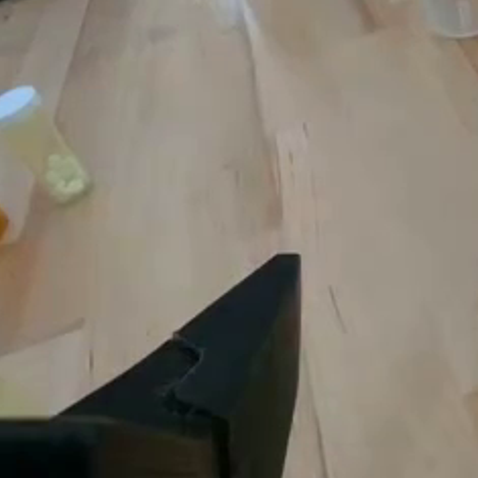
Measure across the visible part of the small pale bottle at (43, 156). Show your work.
Actual span ≈ 6.4 cm
Edge pixels: (5, 95), (70, 200)
Span in the image = sqrt((70 - 5)^2 + (200 - 95)^2) = 123 px
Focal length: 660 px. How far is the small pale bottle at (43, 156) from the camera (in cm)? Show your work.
Depth = focal length * actual span / span in the image = 660 * 6.4 / 123 = 34.3 cm
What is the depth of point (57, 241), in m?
0.332
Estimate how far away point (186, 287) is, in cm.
27.9
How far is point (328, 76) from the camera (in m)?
0.375
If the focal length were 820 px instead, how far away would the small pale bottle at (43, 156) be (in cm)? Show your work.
Depth = focal length * actual span / span in the image = 820 * 6.4 / 123 = 42.7 cm
